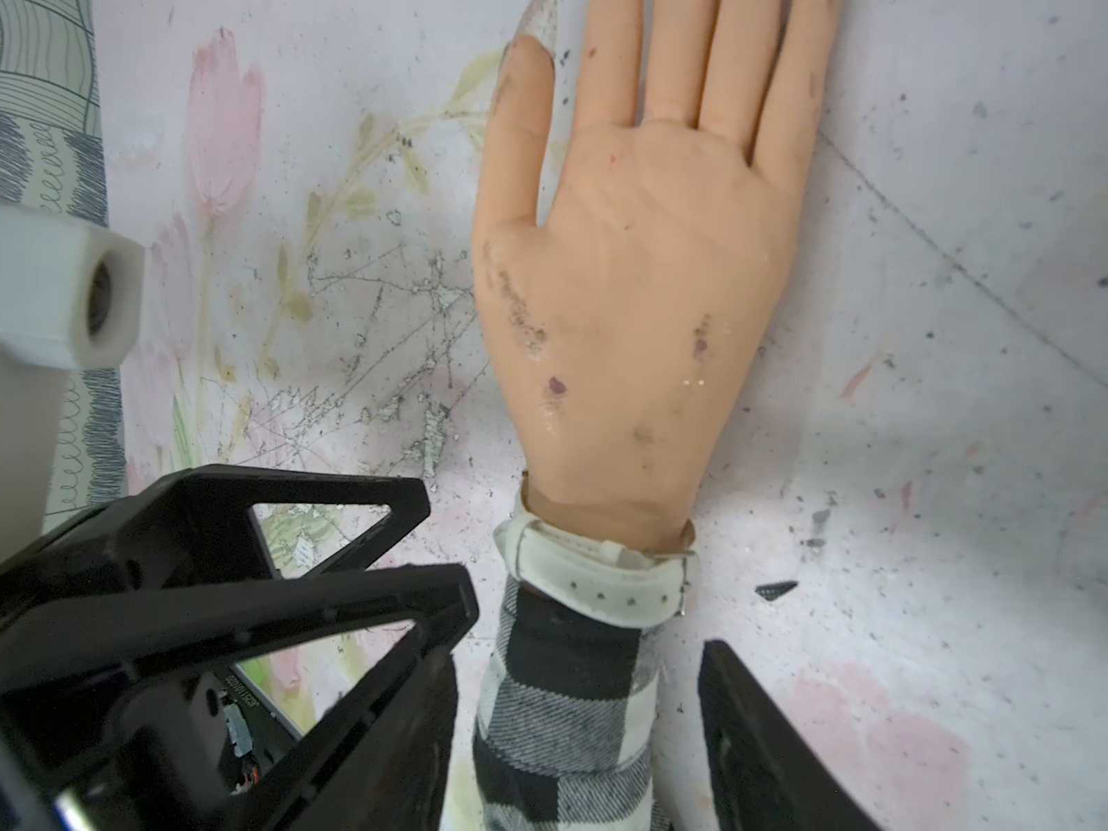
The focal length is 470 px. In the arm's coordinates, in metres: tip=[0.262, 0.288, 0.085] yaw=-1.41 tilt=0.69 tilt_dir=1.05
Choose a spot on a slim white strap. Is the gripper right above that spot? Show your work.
Slim white strap: at (622, 586)
Going straight down, the gripper lands at: (624, 625)
Offset right in the picture ~ -0.001 m
Offset up in the picture ~ 0.009 m
Picture right, in the arm's axes = (cos(yaw), sin(yaw)) = (cos(-1.41), sin(-1.41)) = (0.160, -0.987)
Picture up, in the arm's axes = (-sin(yaw), cos(yaw)) = (0.987, 0.160)
Move = offset right * picture right + offset up * picture up = -0.001 * (0.160, -0.987) + 0.009 * (0.987, 0.160) = (0.009, 0.002) m
Target = tip + move = (0.262, 0.288) + (0.009, 0.002) = (0.271, 0.290) m
Distance to move = sqrt(0.009**2 + 0.002**2) = 0.009 m
Lined up (within 0.02 m)? 0.009 < 0.02, so yes
